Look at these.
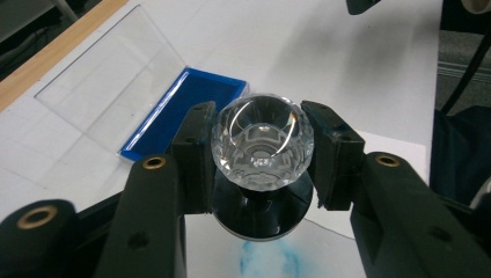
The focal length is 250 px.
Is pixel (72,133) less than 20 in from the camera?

Yes

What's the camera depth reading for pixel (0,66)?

Approximately 62.9 in

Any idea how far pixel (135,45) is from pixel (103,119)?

Approximately 3.9 in

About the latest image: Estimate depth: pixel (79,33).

Approximately 17.7 in

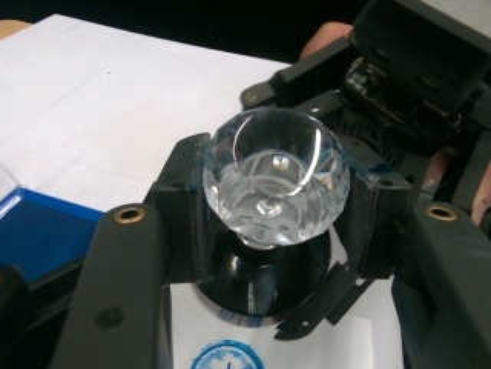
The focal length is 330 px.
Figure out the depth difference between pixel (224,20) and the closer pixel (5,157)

Approximately 19.6 in

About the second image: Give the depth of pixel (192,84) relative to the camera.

Approximately 16.0 in

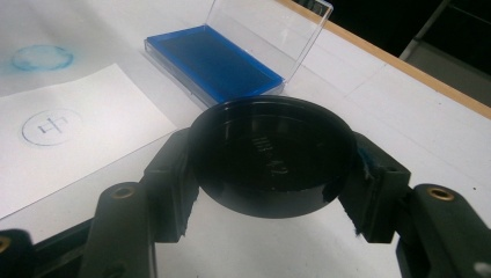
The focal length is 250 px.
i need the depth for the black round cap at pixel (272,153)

Approximately 4.3 in

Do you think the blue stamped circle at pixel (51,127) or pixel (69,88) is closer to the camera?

The blue stamped circle at pixel (51,127)

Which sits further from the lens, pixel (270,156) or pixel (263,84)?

Pixel (263,84)

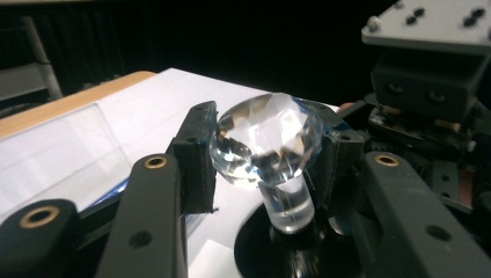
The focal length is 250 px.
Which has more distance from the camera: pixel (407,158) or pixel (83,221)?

Pixel (407,158)

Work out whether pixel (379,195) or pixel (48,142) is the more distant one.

Pixel (48,142)

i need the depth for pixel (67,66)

Approximately 72.7 in

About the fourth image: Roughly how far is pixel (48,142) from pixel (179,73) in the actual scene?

Approximately 15.6 in

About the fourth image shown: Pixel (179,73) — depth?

Approximately 22.9 in

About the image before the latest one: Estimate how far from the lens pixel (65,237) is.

Approximately 2.4 in

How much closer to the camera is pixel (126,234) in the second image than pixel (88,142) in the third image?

4.8 in

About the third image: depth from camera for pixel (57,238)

Approximately 2.4 in

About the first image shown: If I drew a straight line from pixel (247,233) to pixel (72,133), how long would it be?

Approximately 11.3 in

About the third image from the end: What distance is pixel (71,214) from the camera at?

Approximately 9.1 in

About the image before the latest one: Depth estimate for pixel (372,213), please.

Approximately 3.0 in

